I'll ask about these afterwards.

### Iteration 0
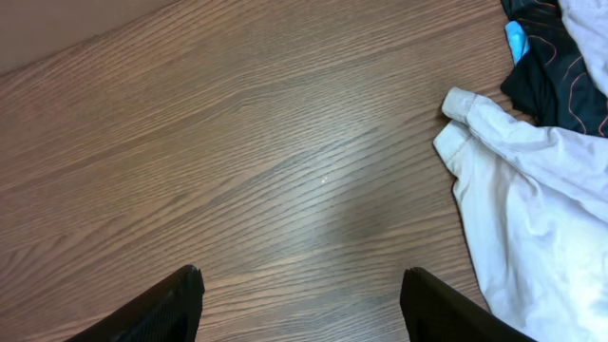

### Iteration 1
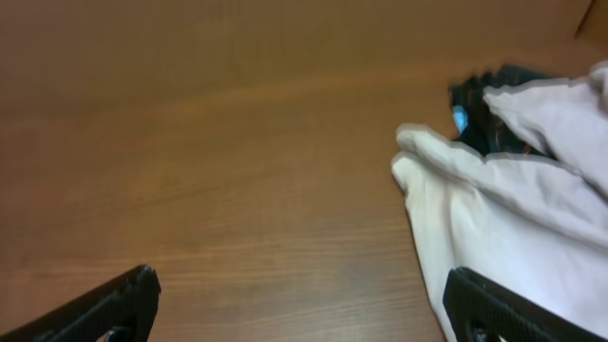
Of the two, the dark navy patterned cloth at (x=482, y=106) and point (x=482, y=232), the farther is the dark navy patterned cloth at (x=482, y=106).
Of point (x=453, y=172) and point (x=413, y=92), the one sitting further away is point (x=413, y=92).
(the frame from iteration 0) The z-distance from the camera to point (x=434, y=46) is 14.5 inches.
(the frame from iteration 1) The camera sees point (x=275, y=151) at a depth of 19.1 inches.
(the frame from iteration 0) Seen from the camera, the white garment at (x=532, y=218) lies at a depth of 12.5 inches.
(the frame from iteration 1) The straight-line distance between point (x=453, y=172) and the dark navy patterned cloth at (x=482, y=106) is 6.6 inches.
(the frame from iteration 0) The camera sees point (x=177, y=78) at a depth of 16.3 inches.
